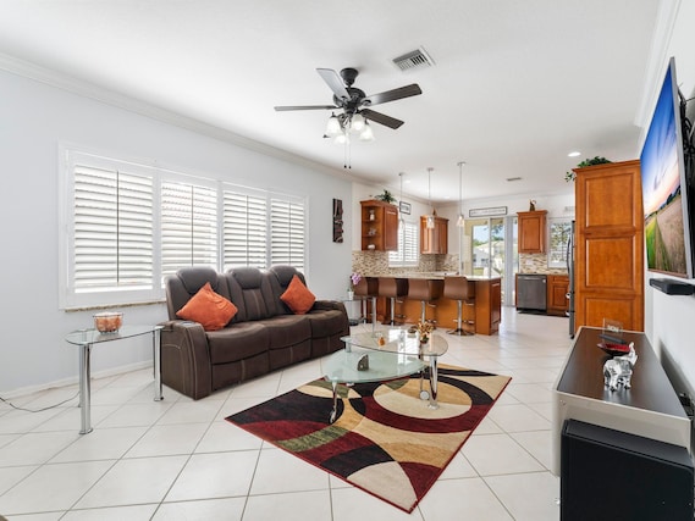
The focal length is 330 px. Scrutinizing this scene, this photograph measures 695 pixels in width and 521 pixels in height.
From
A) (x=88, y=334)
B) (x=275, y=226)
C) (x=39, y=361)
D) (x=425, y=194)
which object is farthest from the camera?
(x=425, y=194)

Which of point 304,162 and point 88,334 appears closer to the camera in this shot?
point 88,334

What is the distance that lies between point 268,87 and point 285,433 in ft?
9.95

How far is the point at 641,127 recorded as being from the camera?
388 cm

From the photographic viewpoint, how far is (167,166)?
12.6 ft

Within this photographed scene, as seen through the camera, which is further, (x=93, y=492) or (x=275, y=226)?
(x=275, y=226)

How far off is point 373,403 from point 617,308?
3.04 meters

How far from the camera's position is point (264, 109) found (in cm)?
367

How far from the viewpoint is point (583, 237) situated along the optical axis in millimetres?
3903

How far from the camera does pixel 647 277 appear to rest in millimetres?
3453

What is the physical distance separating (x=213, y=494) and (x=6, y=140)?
10.9ft

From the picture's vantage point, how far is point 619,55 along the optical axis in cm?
265

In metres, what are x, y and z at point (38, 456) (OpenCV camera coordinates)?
(-1.91, 1.22, 2.07)

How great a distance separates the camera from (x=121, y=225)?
11.4ft

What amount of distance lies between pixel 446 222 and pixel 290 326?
22.1ft

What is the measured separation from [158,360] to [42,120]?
240cm

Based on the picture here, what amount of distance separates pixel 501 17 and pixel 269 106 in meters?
2.34

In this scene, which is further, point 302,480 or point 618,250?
point 618,250

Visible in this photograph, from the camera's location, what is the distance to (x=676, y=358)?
1983 millimetres

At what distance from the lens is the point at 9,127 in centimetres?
285

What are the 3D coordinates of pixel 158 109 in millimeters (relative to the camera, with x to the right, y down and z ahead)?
(-2086, -1674, 3673)

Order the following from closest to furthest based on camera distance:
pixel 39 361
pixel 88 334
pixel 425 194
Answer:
pixel 88 334 < pixel 39 361 < pixel 425 194

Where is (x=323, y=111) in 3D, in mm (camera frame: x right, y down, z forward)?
(-271, -1675, 3710)
